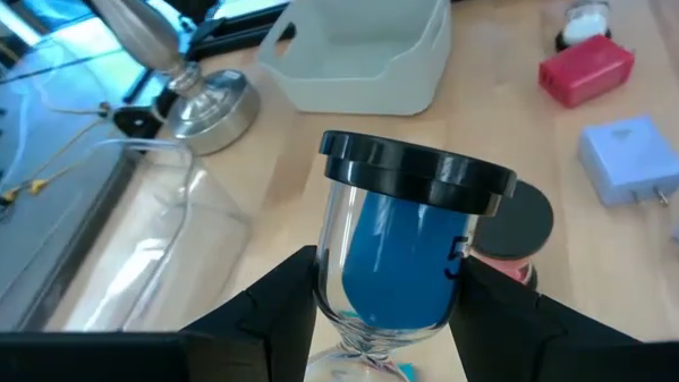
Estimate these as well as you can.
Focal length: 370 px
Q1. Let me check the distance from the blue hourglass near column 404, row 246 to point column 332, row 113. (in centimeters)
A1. Roughly 37.4cm.

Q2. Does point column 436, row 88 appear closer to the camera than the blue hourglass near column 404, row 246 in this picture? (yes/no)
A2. No.

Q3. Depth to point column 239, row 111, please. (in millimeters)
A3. Roughly 468mm.

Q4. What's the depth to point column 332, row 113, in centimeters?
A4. Roughly 43.9cm.

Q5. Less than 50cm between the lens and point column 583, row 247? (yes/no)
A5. Yes.

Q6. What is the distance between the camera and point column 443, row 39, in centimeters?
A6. Roughly 37.7cm.

